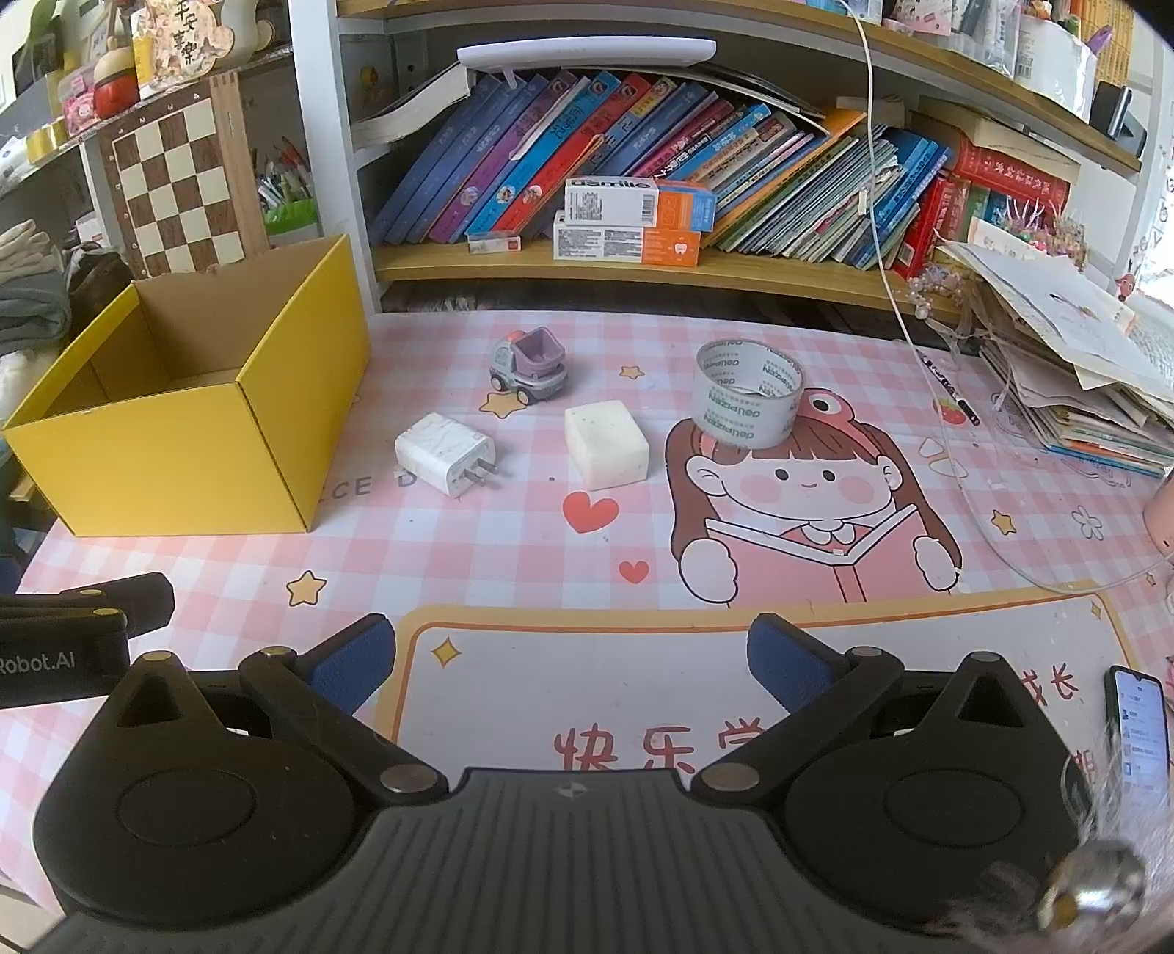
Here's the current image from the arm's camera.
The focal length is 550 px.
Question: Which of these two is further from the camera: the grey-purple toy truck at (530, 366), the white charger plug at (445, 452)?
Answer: grey-purple toy truck

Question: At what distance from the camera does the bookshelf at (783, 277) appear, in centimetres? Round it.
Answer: 51

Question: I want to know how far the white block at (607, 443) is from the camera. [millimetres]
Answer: 340

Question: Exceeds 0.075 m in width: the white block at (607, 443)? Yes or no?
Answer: No

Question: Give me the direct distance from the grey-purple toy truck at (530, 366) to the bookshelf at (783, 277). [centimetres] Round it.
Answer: 31

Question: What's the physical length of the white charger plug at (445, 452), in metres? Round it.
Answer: 0.06

